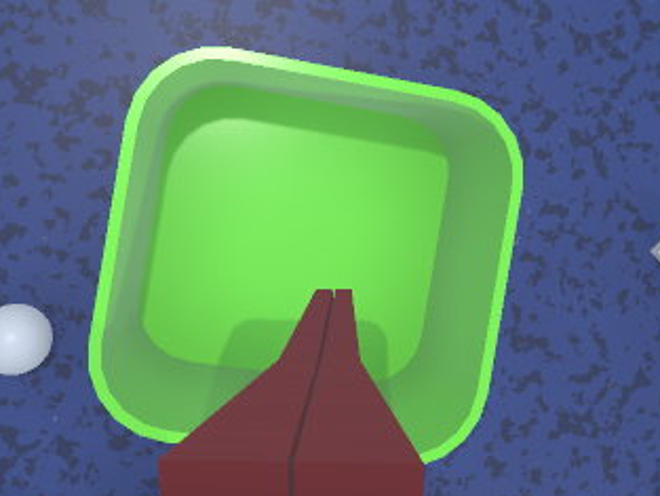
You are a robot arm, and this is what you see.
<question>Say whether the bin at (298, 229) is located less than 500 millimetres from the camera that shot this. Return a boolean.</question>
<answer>true</answer>
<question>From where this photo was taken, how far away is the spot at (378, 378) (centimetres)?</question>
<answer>roughly 30.6 centimetres</answer>
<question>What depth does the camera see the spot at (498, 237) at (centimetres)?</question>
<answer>roughly 23.1 centimetres</answer>
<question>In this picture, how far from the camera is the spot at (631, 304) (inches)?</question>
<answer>roughly 12.5 inches</answer>
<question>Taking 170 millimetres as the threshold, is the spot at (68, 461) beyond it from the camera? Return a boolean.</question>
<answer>true</answer>
